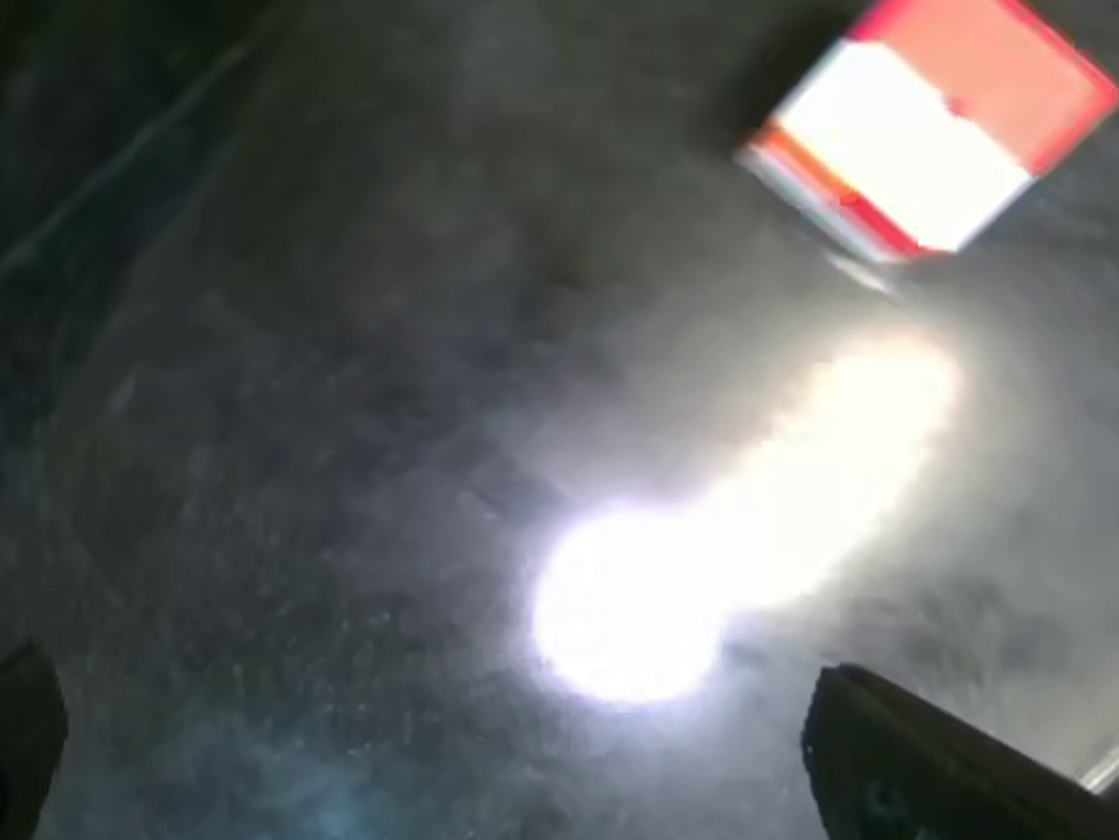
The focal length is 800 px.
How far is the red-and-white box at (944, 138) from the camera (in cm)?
19.4
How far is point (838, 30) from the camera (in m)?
0.232
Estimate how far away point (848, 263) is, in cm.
24.0
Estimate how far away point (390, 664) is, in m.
0.280
